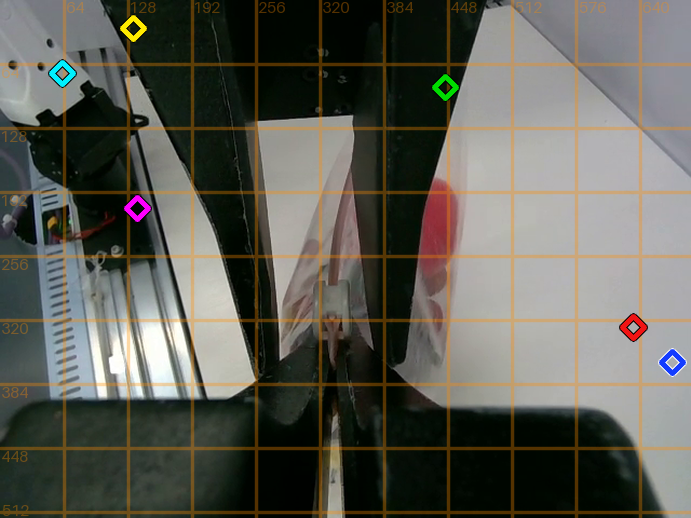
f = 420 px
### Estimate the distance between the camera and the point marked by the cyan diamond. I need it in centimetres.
36.5 cm.

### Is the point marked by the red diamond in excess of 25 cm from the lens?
Yep.

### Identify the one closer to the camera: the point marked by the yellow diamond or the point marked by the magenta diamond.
The point marked by the yellow diamond.

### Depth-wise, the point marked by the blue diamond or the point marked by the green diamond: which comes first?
The point marked by the green diamond.

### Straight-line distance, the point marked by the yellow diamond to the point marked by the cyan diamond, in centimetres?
38.3 cm.

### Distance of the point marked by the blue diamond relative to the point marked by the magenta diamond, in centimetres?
62.4 cm.

